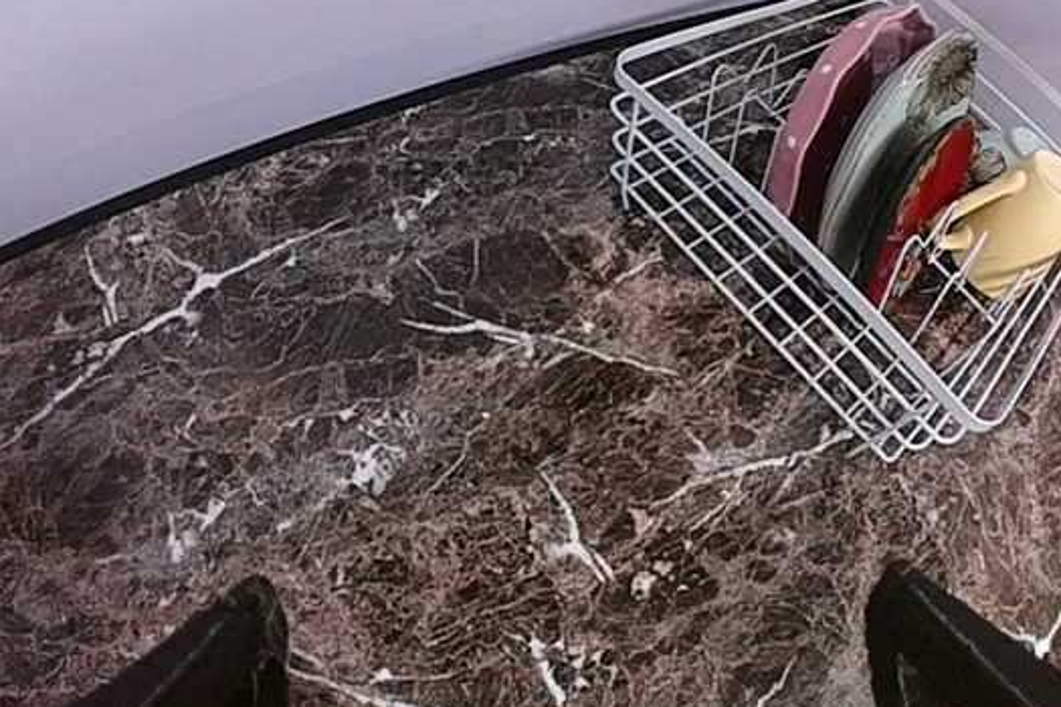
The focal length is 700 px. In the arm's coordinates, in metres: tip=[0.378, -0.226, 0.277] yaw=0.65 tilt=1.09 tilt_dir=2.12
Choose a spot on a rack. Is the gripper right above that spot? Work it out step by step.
Rack: at (924, 370)
Going straight down, the gripper lands at: (478, 684)
Offset right in the image ≈ 0.204 m
Offset up in the image ≈ 0.129 m
Image right, in the arm's axes = (cos(yaw), sin(yaw)) = (cos(0.65), sin(0.65)) = (0.796, 0.605)
Image up, in the arm's axes = (-sin(yaw), cos(yaw)) = (-0.605, 0.796)
Move = offset right × image right + offset up × image up = 0.204 × (0.796, 0.605) + 0.129 × (-0.605, 0.796) = (0.084, 0.226) m
Target = tip + move = (0.378, -0.226) + (0.084, 0.226) = (0.462, 0.000) m
Distance to move = √(0.084² + 0.226²) = 0.241 m
Lined up (within 0.02 m)? 0.241 ≥ 0.02, so no
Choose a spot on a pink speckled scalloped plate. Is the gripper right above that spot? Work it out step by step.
Pink speckled scalloped plate: at (884, 37)
Going straight down, the gripper lands at: (478, 684)
Offset right in the image ≈ 0.209 m
Offset up in the image ≈ 0.322 m
Image right, in the arm's axes = (cos(yaw), sin(yaw)) = (cos(0.65), sin(0.65)) = (0.796, 0.605)
Image up, in the arm's axes = (-sin(yaw), cos(yaw)) = (-0.605, 0.796)
Move = offset right × image right + offset up × image up = 0.209 × (0.796, 0.605) + 0.322 × (-0.605, 0.796) = (-0.028, 0.383) m
Target = tip + move = (0.378, -0.226) + (-0.028, 0.383) = (0.350, 0.157) m
Distance to move = √((-0.028)² + 0.383²) = 0.384 m
Lined up (within 0.02 m)? 0.384 ≥ 0.02, so no
